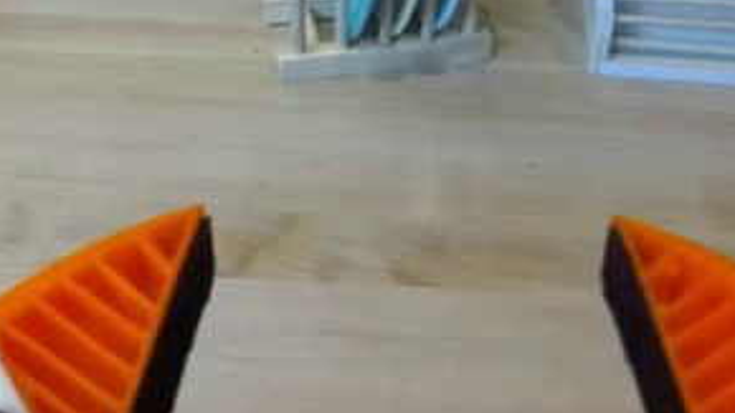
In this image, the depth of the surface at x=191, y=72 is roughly 0.539 m.
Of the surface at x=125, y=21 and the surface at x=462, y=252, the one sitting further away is the surface at x=125, y=21.
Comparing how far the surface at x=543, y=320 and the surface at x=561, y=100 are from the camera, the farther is the surface at x=561, y=100.
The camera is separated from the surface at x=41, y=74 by 0.538 m.
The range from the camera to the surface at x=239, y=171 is 0.466 m.
